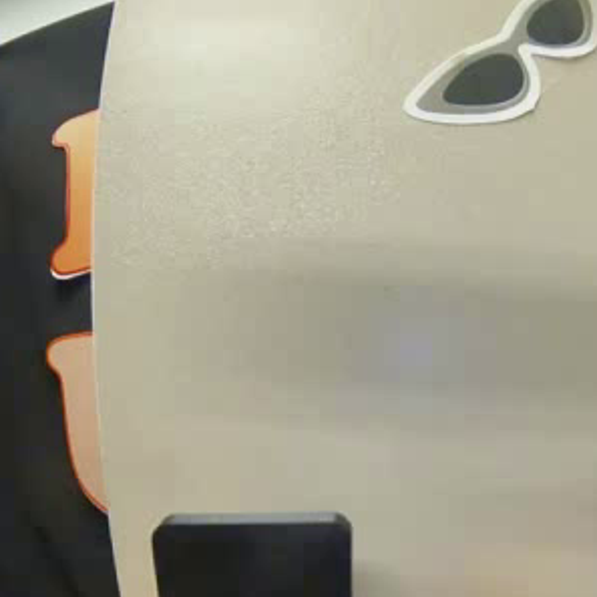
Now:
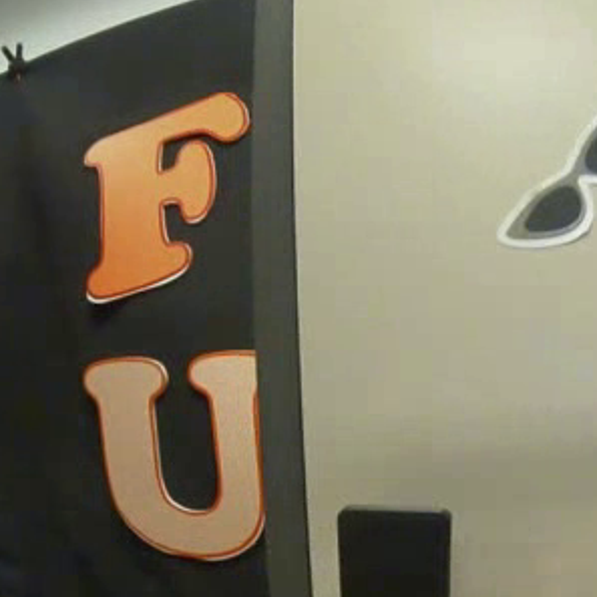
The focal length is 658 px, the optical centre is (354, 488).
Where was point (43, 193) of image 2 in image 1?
[11, 172]
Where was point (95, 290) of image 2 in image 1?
[60, 266]
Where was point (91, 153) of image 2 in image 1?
[60, 133]
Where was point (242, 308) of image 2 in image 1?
hidden
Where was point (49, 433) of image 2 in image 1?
[13, 407]
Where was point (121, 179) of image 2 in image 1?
[91, 149]
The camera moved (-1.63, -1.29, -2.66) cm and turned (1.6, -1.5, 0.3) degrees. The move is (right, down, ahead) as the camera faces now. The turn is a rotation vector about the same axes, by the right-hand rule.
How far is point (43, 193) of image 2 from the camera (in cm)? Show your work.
Same point in image 1: (11, 172)
Lens distortion: too large to triangulate
Depth by eye ~ 79.9 cm
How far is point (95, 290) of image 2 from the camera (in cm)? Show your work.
Same point in image 1: (60, 266)
Lens distortion: too large to triangulate
Depth by eye ~ 79.2 cm
